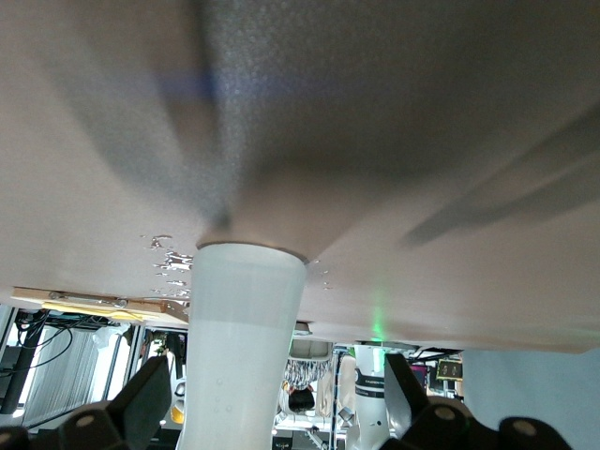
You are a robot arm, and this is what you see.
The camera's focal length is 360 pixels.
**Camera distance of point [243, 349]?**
0.19 m or so.

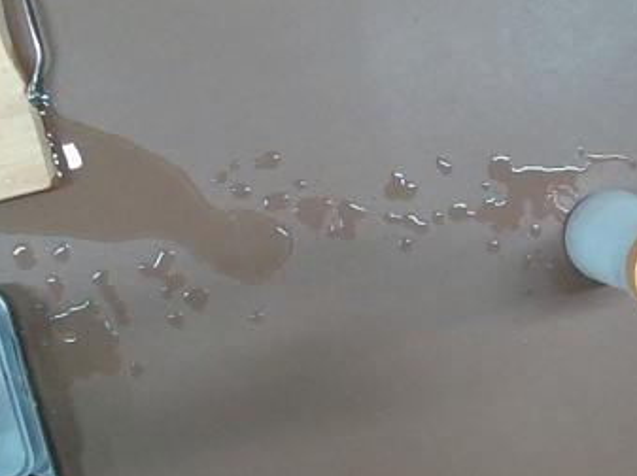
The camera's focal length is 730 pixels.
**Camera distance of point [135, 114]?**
0.58 m or so.

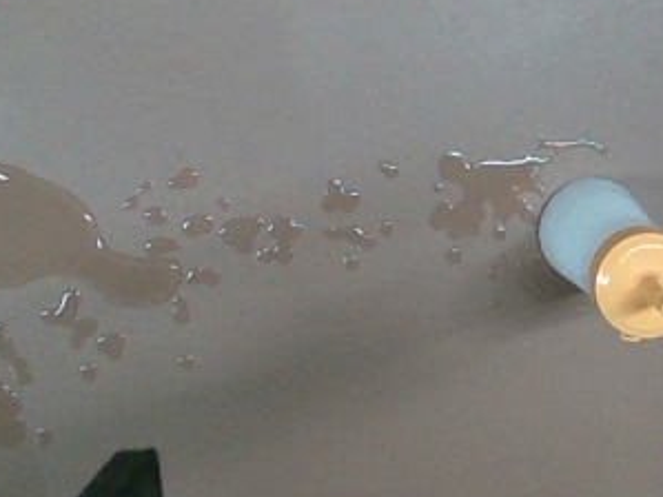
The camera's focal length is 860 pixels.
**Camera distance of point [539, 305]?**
0.57 m or so.

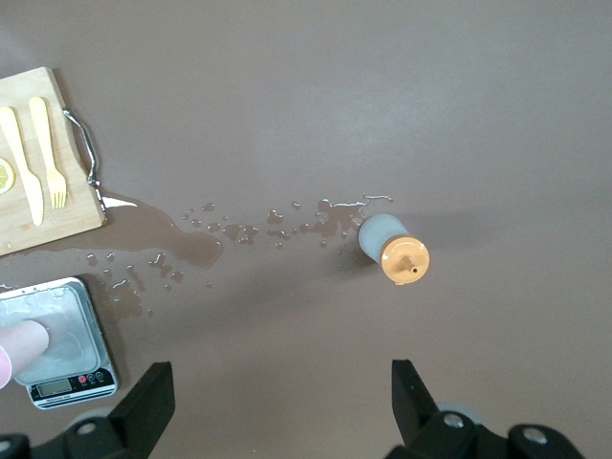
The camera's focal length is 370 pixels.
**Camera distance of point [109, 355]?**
0.60 m or so.

